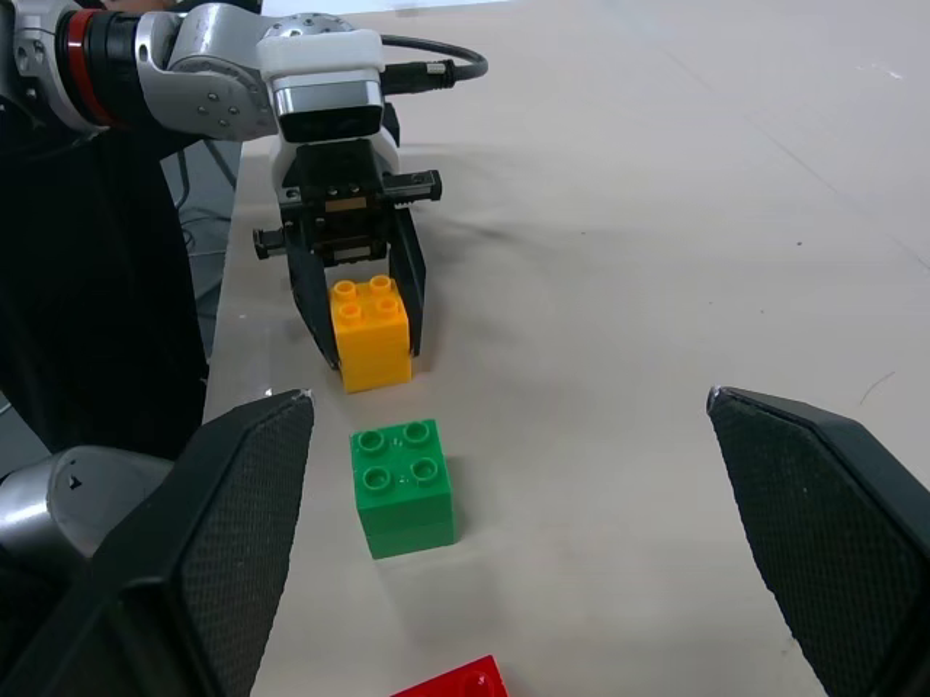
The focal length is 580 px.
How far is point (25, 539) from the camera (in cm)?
29.6
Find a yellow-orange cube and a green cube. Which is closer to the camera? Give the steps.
Yellow-orange cube: pixel (366, 333), depth ~ 23.7 cm
Green cube: pixel (403, 487), depth ~ 18.4 cm
Depths: 18.4 < 23.7
Answer: green cube
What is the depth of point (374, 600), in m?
0.192
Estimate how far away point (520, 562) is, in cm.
20.0
